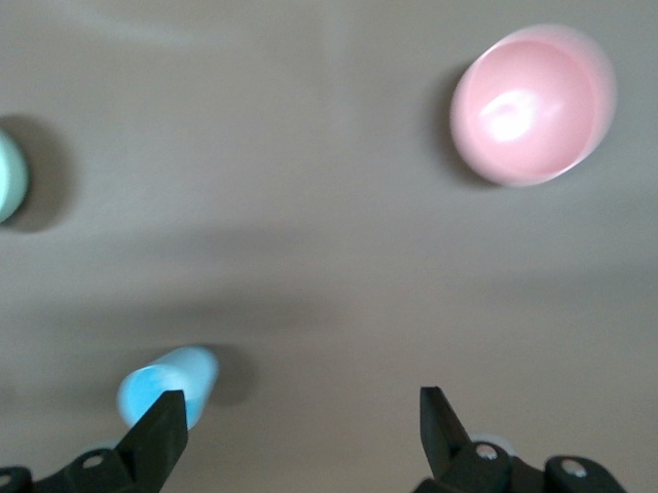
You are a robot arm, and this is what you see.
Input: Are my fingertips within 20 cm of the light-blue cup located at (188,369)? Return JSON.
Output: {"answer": false}
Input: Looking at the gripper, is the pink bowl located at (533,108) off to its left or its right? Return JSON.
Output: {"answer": "right"}
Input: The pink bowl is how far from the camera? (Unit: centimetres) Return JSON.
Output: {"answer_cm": 40.4}
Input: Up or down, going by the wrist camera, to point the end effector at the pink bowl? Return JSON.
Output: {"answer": "up"}
